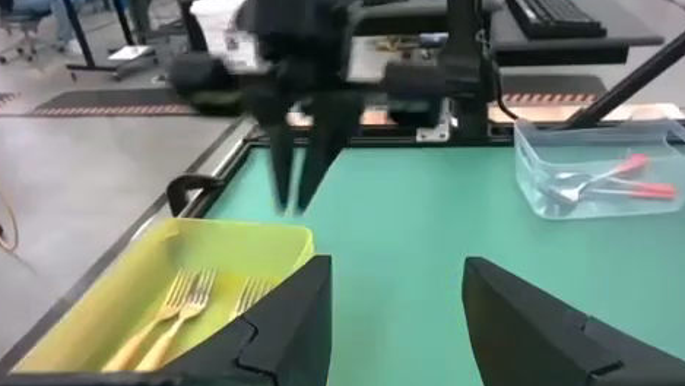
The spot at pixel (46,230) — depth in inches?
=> Maybe 92.7in.
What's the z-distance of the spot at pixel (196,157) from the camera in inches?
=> Approximately 113.0in.
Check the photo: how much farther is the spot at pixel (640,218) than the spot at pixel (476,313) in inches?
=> I'd say 17.7in.
